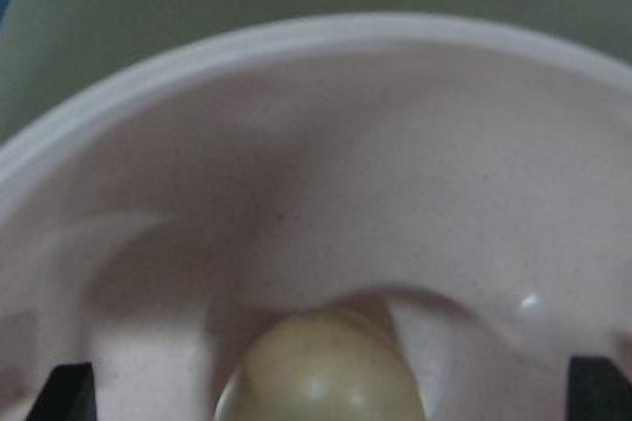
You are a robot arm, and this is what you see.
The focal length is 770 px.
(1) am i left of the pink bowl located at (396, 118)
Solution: Yep
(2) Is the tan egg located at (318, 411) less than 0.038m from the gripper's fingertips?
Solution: Yep
